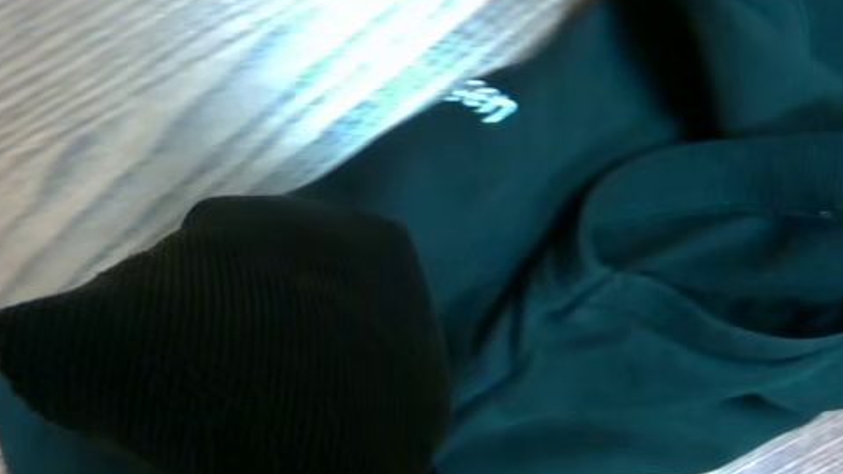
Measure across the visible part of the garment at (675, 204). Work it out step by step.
Physical span ≈ 17.0 cm
Edge pixels: (566, 25), (808, 420)
Apparent span = √((808 - 566)² + (420 - 25)²) = 463 px
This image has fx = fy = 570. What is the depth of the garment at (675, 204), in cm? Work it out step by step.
Distance = focal length × physical span / apparent span = 570 × 17.0 / 463 = 20.9 cm
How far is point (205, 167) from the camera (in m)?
0.21
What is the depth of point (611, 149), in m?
0.21
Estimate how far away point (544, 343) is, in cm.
20.2
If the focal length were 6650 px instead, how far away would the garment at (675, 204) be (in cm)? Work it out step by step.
Distance = focal length × physical span / apparent span = 6650 × 17.0 / 463 = 244.2 cm
